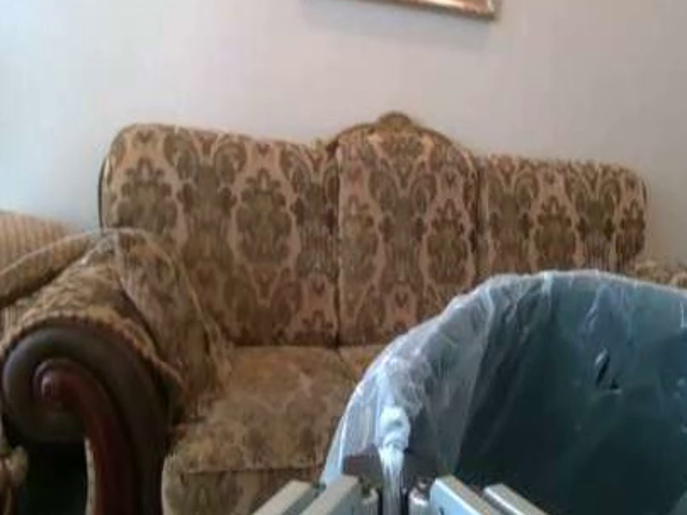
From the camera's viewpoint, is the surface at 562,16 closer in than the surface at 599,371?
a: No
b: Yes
a
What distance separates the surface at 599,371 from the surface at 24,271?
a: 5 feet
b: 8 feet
a
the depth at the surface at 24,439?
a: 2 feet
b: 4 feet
b
